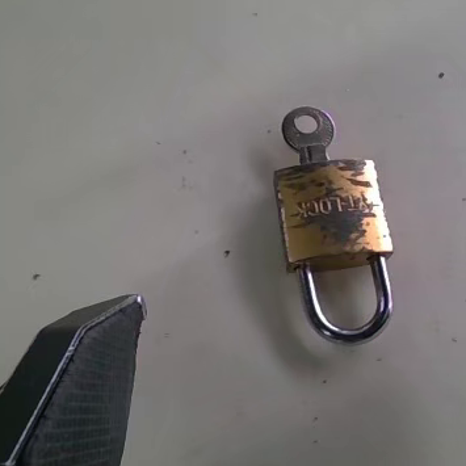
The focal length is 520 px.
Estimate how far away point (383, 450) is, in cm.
10.8
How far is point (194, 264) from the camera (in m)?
0.122
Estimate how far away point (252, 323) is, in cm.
11.8
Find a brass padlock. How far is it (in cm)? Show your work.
Pixel: (335, 227)
Opposite edges: (283, 232), (384, 216)
Size in the image = √((384 − 283)² + (232 − 216)²) = 102 px
Physical size ≈ 2.3 cm
Depth = focal length × physical size / size in the image = 520 × 2.3 / 102 = 11.7 cm
